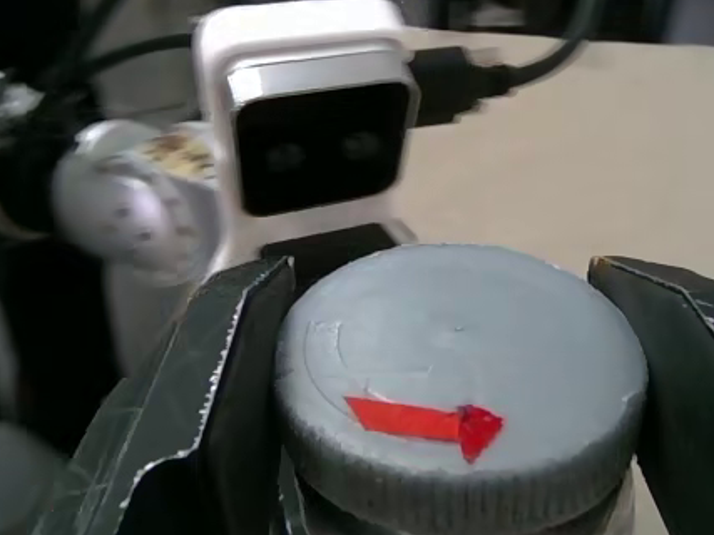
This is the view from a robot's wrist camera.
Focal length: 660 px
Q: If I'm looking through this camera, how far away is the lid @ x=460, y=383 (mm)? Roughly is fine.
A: about 76 mm
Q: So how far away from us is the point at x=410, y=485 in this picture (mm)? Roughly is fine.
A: about 68 mm
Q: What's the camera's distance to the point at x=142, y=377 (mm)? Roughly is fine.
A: about 69 mm
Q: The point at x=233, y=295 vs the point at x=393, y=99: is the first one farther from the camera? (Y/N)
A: N
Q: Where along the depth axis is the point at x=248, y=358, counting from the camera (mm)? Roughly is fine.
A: about 74 mm
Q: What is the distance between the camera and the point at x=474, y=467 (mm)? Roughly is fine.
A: about 68 mm
